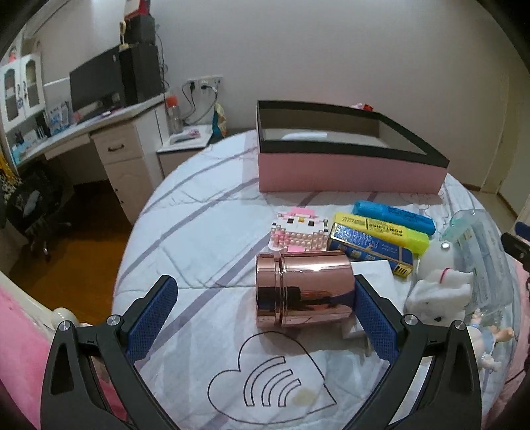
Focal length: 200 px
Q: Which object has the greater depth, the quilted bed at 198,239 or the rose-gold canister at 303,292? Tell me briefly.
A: The quilted bed is deeper.
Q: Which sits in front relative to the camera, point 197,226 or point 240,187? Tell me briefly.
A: Closer: point 197,226
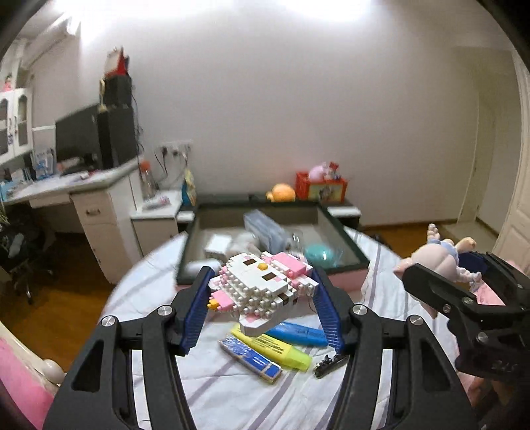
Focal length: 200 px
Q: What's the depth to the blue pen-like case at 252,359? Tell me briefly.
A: Close to 18.5 cm.
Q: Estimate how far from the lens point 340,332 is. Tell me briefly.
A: Maybe 6.7 cm.
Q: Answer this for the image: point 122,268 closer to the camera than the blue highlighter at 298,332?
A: nope
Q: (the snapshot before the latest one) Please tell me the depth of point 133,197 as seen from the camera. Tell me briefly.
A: Looks like 103.4 cm.
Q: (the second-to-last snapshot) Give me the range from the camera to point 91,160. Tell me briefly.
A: 137.5 cm.
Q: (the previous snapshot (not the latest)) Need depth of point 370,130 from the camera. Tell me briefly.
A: Its depth is about 37.6 cm.
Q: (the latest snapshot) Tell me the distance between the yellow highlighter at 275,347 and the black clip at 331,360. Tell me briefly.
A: Approximately 6.9 cm.
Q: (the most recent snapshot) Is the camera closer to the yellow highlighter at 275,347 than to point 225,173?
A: yep
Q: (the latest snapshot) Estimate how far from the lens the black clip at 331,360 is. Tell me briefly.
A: Estimated at 18.2 cm.
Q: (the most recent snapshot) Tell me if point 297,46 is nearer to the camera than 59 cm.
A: nope
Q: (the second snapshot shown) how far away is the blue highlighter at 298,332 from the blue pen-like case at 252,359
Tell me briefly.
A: My estimate is 6.7 cm.
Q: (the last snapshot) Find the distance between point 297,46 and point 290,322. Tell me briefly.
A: They're about 154.4 cm apart.
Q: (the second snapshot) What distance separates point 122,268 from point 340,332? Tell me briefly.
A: roughly 134.8 cm
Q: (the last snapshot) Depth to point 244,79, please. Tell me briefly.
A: That's 111.2 cm.
